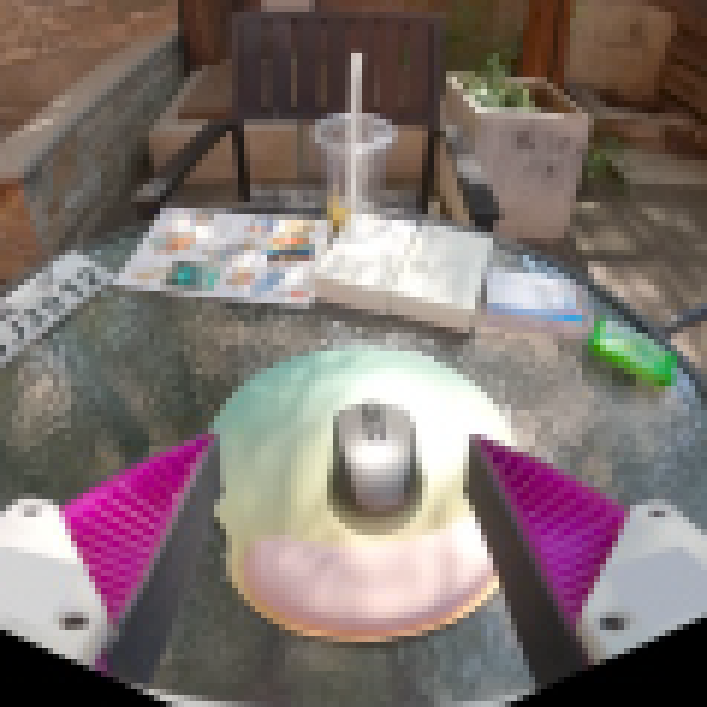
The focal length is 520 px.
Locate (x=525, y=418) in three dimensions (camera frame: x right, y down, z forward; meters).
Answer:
(0.137, 0.056, 0.401)

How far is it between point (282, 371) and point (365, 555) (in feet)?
0.59

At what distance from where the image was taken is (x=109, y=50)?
8.469 ft

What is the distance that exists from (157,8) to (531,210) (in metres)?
2.46

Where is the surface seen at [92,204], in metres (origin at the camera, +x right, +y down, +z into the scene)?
(-1.043, -0.553, 1.820)

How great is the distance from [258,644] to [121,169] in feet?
7.35

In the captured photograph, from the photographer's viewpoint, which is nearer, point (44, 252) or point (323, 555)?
point (323, 555)

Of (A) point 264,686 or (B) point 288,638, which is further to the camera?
(B) point 288,638

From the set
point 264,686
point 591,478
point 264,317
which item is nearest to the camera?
point 264,686

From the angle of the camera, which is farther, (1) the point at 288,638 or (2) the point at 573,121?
(2) the point at 573,121

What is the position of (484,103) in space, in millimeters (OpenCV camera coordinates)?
(451, -821, 1565)

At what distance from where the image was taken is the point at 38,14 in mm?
2345

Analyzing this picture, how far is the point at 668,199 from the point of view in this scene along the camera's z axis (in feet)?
7.11

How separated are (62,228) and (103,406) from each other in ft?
5.10

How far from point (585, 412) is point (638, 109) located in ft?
11.53

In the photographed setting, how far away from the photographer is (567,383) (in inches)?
16.71

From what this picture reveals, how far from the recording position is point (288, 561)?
11.68 inches

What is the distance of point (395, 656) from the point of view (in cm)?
27.3

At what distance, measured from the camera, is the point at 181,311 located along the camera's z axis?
1.560 feet

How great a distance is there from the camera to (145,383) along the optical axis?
415 mm

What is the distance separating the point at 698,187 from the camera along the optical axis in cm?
226.4

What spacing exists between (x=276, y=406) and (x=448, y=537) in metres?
0.17

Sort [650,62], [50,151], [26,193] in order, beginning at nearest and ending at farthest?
1. [26,193]
2. [50,151]
3. [650,62]
